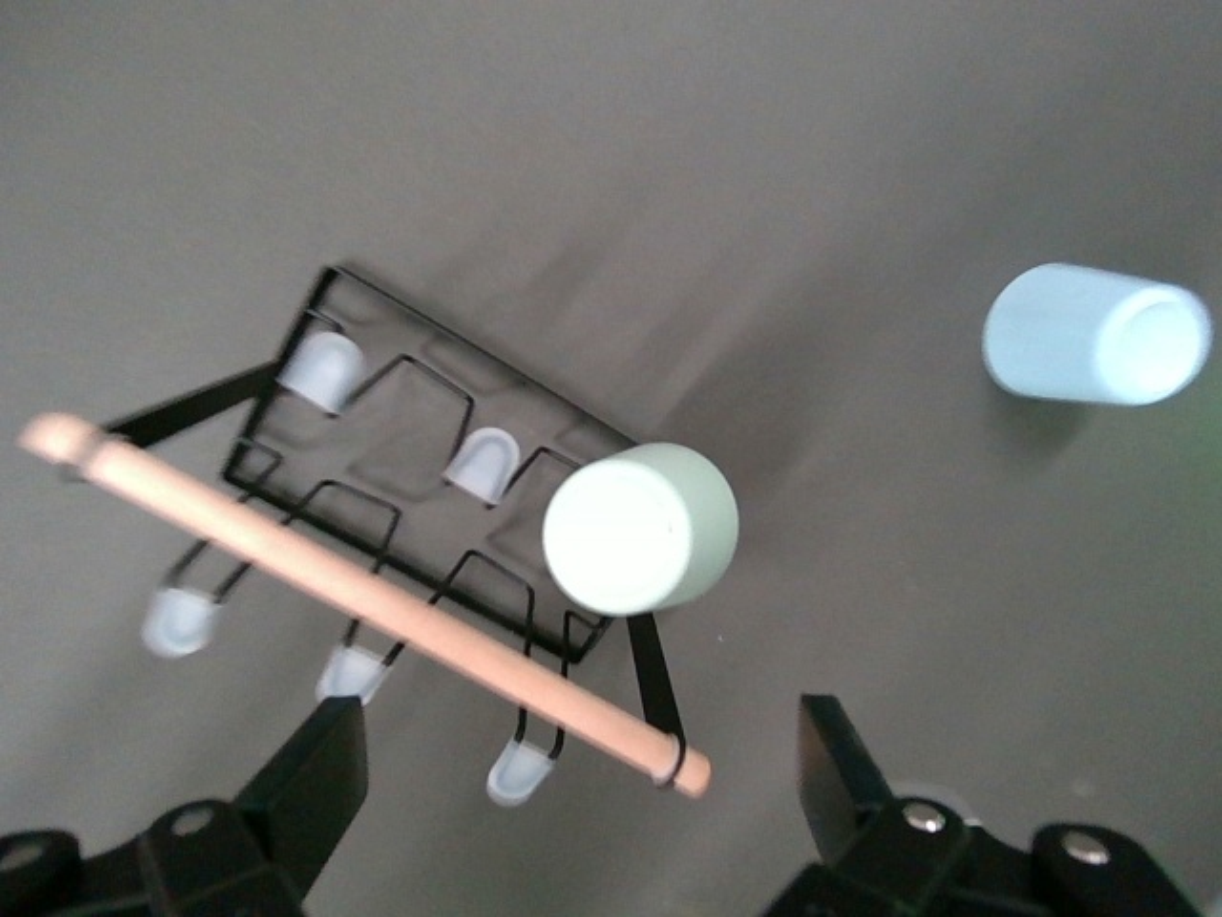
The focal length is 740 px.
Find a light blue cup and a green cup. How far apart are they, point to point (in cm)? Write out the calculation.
Light blue cup: at (1098, 335), depth ≈ 35.0 cm
Green cup: at (638, 528), depth ≈ 26.4 cm
Difference in the image plane ≈ 23.8 cm
Depth difference = 35.0 - 26.4 = 8.6 cm
Total distance = sqrt(difference in the image plane^2 + depth difference^2) = sqrt(23.8^2 + 8.6^2) = 25.3 cm
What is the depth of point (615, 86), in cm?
37.5
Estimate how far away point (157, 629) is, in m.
0.260
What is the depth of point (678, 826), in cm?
49.1
